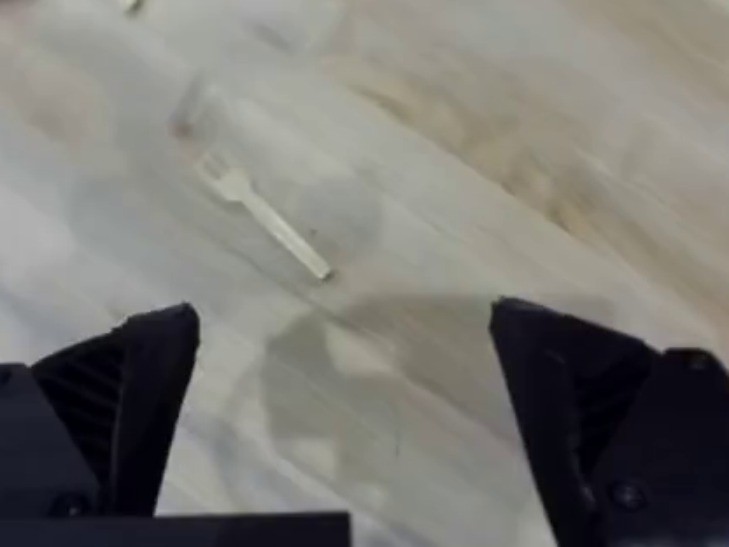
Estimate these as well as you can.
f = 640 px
From where the picture was taken, the fork @ (263, 218) is about 42.1 cm away.
The depth at the spot at pixel (498, 16) is 43.4 cm.
The spot at pixel (249, 2) lies at roughly 42.9 cm from the camera.
Seen from the camera, the spot at pixel (153, 114) lies at a depth of 42.3 cm.
The depth at the spot at pixel (211, 335) is 41.7 cm.
In camera coordinates, the spot at pixel (305, 113) has a depth of 42.6 cm.
Looking through the camera, the spot at pixel (102, 13) is about 42.5 cm away.
From the fork @ (263, 218) to the spot at pixel (305, 113) it is 7.6 cm.
